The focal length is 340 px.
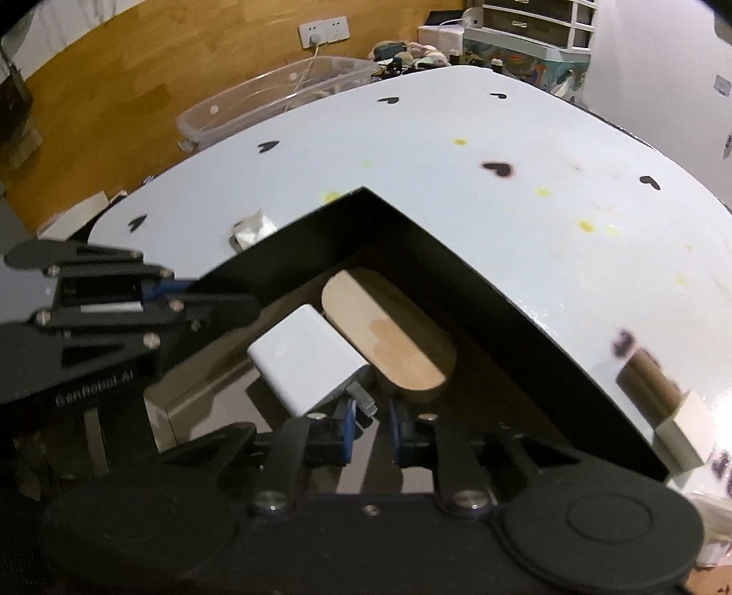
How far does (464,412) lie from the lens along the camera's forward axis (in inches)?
6.60

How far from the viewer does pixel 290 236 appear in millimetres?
169

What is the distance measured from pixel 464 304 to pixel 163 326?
13.3 centimetres

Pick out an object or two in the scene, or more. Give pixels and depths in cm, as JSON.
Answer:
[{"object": "brown tube", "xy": [649, 380], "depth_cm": 15.1}, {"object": "white charger", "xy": [306, 366], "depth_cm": 14.9}, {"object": "black open box", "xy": [411, 238], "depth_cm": 16.1}]

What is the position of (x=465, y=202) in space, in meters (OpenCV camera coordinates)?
(0.077, -0.096, 0.266)

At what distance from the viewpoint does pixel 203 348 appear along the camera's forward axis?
0.175 meters

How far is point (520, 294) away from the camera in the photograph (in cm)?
21.1

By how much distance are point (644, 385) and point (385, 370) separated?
0.159 m

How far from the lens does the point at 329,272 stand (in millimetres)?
203

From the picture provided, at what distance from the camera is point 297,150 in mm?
348

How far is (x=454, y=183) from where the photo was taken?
0.282 metres

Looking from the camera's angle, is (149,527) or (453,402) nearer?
(149,527)

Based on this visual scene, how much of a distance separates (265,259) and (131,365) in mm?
89

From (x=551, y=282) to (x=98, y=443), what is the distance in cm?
35.2

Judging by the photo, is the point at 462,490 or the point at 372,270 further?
the point at 372,270

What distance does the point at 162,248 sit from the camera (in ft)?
0.927

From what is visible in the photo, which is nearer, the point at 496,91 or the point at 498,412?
the point at 498,412

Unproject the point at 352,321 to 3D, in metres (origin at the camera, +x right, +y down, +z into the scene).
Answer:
(-0.011, 0.002, 0.180)
